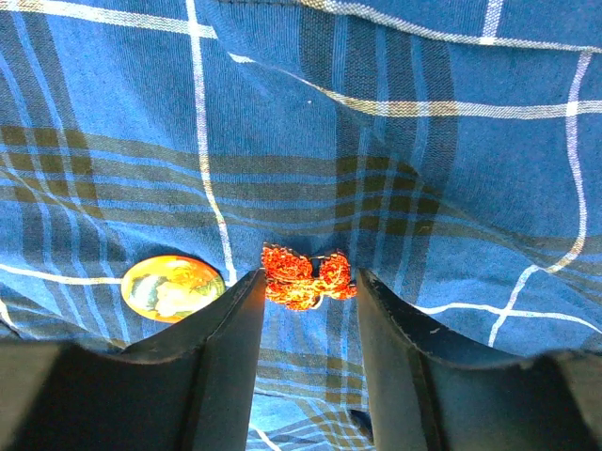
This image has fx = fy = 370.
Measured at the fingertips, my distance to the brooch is 0.1 inches.
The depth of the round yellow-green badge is 6.2 inches.
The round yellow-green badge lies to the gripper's left.
